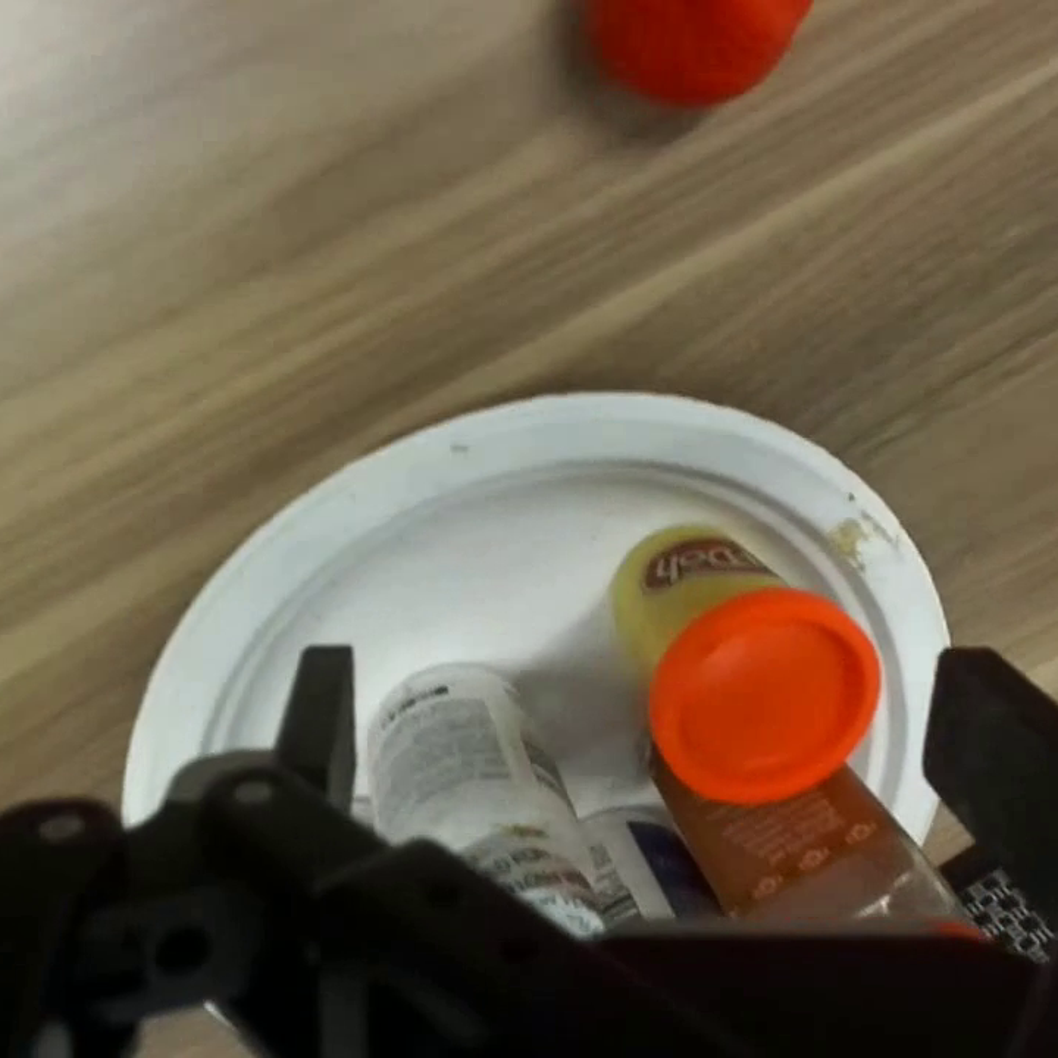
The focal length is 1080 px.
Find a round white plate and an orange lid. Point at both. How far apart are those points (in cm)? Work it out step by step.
Round white plate: pixel (441, 556), depth ≈ 26.4 cm
Orange lid: pixel (767, 678), depth ≈ 23.2 cm
Offset in the image plane ≈ 7.5 cm
Depth offset = 26.4 - 23.2 = 3.2 cm
Distance = √(offset in the image plane² + depth offset²) = √(7.5² + 3.2²) = 8.2 cm
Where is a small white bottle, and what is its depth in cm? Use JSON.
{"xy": [460, 769], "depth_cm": 24.1}
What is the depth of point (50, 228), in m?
0.228
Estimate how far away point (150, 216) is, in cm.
23.1
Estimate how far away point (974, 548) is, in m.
0.292
